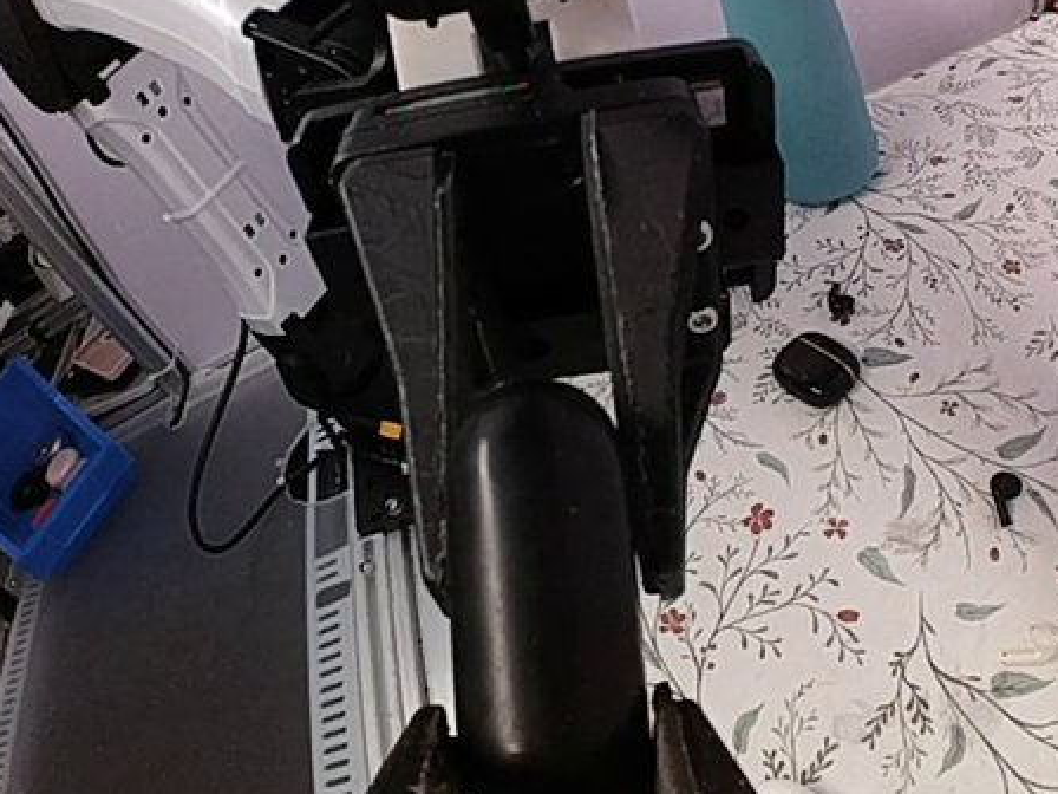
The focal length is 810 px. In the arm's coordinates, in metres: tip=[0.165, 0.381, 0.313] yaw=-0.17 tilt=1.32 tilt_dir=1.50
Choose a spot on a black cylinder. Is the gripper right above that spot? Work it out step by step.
Black cylinder: pixel (556, 747)
Where the gripper would land: (556, 736)
Error right in the image ≈ 0.005 m
Error up in the image ≈ -0.006 m
Image right, in the arm's axes = (cos(yaw), sin(yaw)) = (cos(-0.17), sin(-0.17)) = (0.986, -0.169)
Image up, in the arm's axes = (-sin(yaw), cos(yaw)) = (0.169, 0.986)
Move = error right · image right + error up · image up = 0.005 · (0.986, -0.169) + (-0.006) · (0.169, 0.986) = (0.004, -0.007) m
Goal = tip + move = (0.165, 0.381) + (0.004, -0.007) = (0.169, 0.374) m
Length of the move = √(0.004² + (-0.007)²) = 0.008 m
Lined up (within 0.02 m)? 0.008 < 0.02, so yes
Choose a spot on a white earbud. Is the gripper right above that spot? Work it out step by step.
White earbud: pixel (1049, 641)
Where the gripper would land: (556, 736)
Error right in the image ≈ 0.137 m
Error up in the image ≈ 0.100 m
Image right, in the arm's axes = (cos(yaw), sin(yaw)) = (cos(-0.17), sin(-0.17)) = (0.986, -0.169)
Image up, in the arm's axes = (-sin(yaw), cos(yaw)) = (0.169, 0.986)
Move = error right · image right + error up · image up = 0.137 · (0.986, -0.169) + 0.100 · (0.169, 0.986) = (0.152, 0.075) m
Goal = tip + move = (0.165, 0.381) + (0.152, 0.075) = (0.317, 0.456) m
Length of the move = √(0.152² + 0.075²) = 0.169 m
Lined up (within 0.02 m)? 0.169 ≥ 0.02, so no
